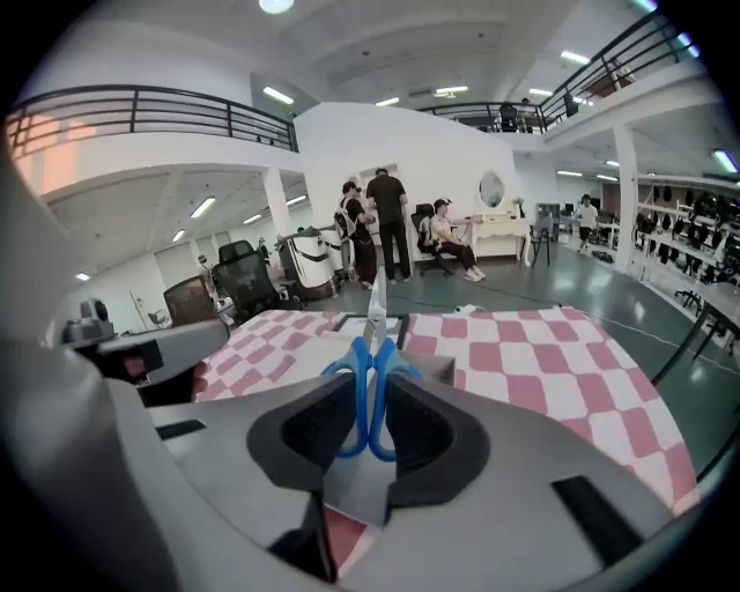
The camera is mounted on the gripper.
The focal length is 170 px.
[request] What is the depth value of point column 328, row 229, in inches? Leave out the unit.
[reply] 125.5
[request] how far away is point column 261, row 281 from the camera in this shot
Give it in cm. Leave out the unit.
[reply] 160.6
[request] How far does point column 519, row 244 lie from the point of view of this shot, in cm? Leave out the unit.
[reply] 248.6
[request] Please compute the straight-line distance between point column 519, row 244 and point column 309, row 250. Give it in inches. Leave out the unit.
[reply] 138.3
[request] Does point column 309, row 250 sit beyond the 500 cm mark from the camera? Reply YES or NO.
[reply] NO
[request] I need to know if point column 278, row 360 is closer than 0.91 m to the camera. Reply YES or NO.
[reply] YES
